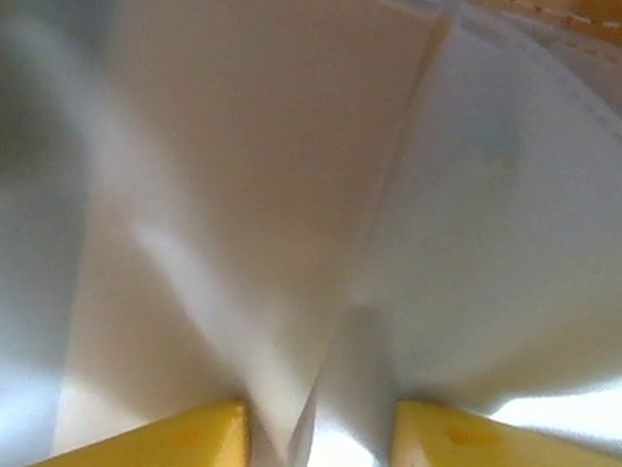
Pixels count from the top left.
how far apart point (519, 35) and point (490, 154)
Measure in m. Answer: 0.013 metres
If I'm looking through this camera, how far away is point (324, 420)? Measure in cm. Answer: 8.9 centimetres
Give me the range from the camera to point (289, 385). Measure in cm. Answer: 8.9 centimetres
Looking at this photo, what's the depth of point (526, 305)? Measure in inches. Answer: 3.1 inches
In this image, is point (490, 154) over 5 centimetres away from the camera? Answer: yes
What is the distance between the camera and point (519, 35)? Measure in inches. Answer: 2.8 inches
